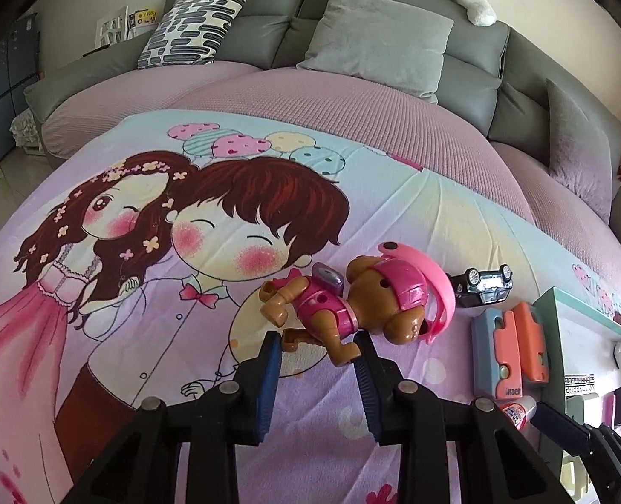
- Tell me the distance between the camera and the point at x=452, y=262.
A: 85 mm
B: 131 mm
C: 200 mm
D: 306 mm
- C: 200 mm
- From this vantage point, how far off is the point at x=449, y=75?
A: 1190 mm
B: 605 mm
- B: 605 mm
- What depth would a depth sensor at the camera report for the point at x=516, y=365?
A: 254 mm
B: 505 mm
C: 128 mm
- C: 128 mm
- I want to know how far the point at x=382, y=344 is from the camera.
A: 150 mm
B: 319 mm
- A: 150 mm
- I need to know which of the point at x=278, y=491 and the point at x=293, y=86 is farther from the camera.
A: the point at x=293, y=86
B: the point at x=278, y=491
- A: the point at x=293, y=86
